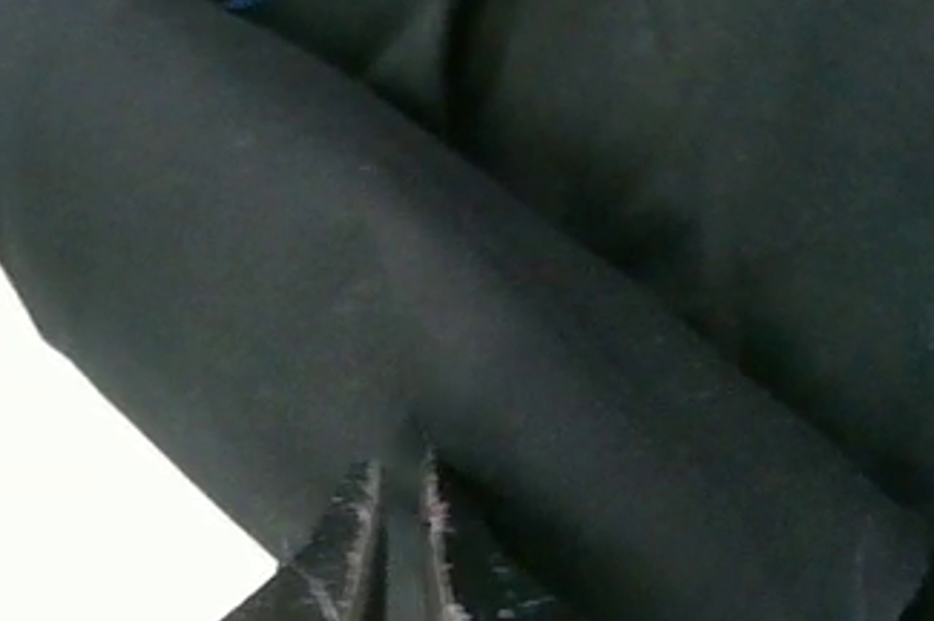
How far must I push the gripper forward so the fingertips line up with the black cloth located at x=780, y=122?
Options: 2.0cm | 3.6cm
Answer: 3.6cm
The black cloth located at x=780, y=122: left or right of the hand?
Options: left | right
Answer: right
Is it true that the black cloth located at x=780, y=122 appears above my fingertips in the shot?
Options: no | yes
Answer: yes
